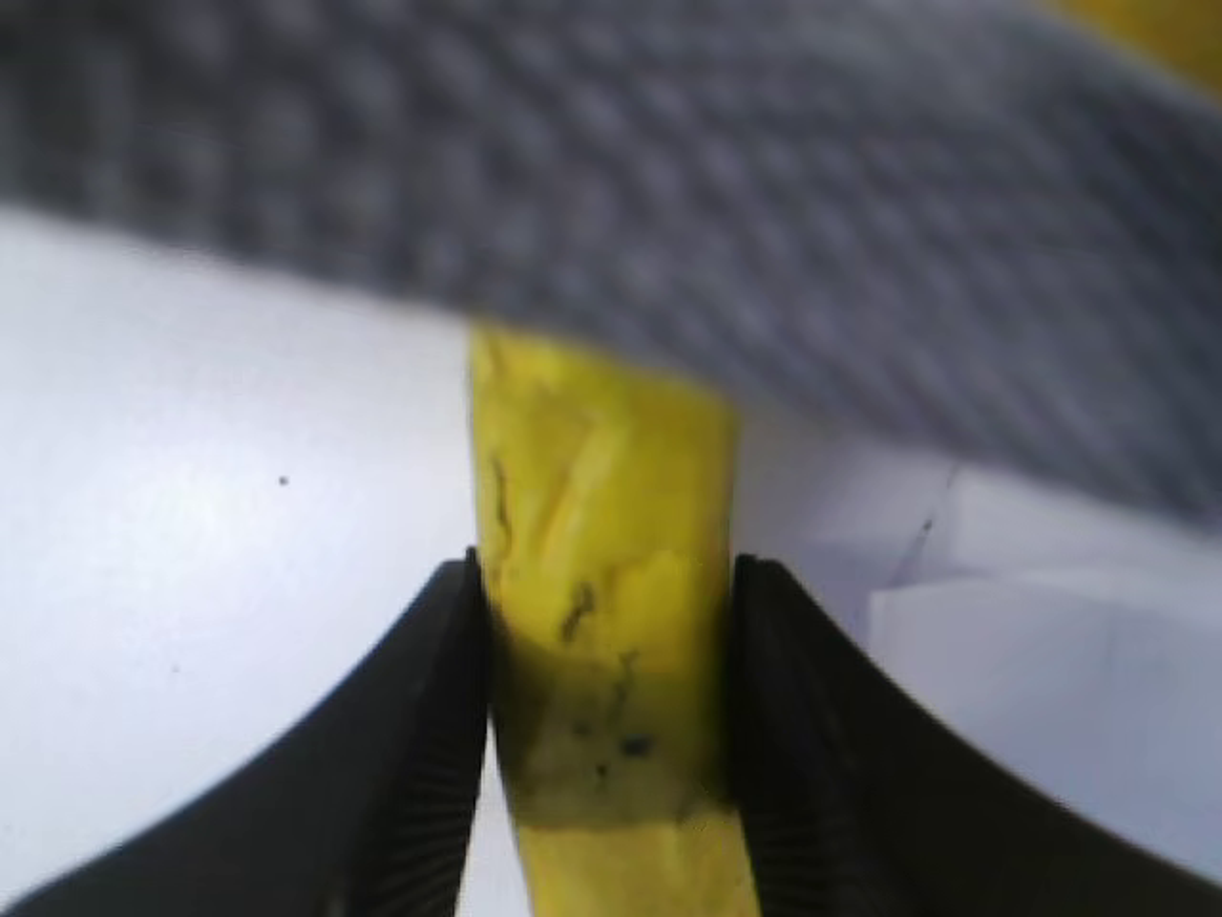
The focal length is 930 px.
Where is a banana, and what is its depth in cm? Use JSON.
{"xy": [604, 459], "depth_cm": 9.4}
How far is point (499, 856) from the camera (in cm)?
16.3
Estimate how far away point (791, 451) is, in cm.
14.3
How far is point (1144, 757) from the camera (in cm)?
15.1
